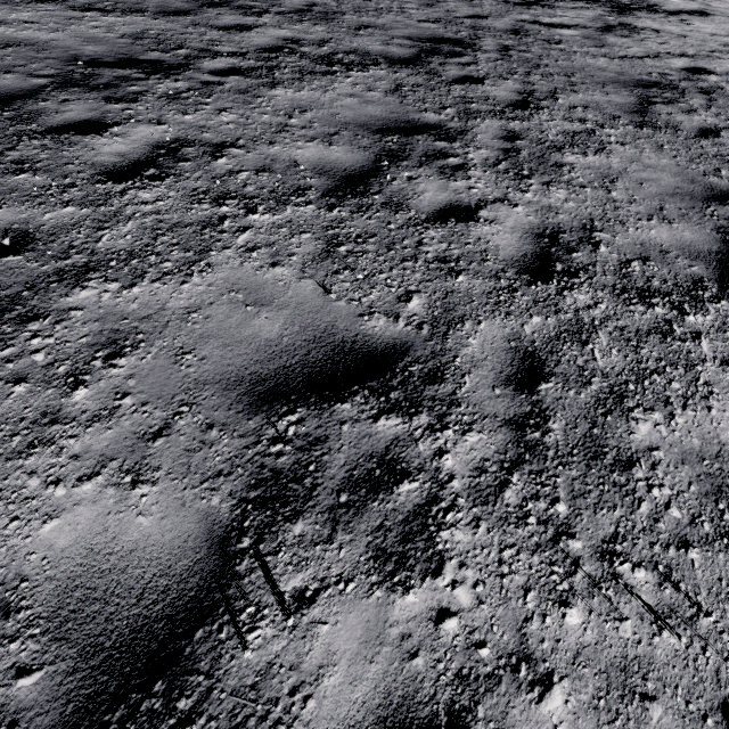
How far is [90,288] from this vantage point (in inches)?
106

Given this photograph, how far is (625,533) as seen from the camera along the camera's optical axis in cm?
214

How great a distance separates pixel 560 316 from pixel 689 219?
114 inches

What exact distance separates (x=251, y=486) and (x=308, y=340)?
1.08 meters

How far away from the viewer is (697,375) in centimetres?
293

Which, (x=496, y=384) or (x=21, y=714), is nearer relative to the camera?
(x=21, y=714)

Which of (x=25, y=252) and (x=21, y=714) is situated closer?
(x=21, y=714)

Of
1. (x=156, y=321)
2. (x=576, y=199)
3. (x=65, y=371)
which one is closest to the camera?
(x=65, y=371)

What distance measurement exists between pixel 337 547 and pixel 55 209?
11.9 ft

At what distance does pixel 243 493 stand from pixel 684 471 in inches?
111

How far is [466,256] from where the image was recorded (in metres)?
3.45

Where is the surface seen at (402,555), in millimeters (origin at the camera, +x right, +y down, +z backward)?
(203, 1017, -1943)

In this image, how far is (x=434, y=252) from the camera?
11.2 feet

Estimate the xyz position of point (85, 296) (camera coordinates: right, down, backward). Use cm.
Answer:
(-202, -49, -264)

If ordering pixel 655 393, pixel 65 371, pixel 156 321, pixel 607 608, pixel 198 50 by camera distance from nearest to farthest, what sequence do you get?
pixel 607 608, pixel 65 371, pixel 156 321, pixel 655 393, pixel 198 50

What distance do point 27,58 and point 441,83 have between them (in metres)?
5.84

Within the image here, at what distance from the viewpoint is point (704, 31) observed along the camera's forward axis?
33.9 ft

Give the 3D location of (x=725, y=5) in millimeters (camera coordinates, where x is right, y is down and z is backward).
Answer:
(12641, -12602, -12781)

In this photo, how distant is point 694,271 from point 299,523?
455 centimetres

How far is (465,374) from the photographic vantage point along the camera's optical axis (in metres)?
2.65

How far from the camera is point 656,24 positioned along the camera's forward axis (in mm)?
10141

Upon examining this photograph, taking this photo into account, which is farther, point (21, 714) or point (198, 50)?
point (198, 50)

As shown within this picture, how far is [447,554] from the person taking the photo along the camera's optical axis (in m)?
1.97
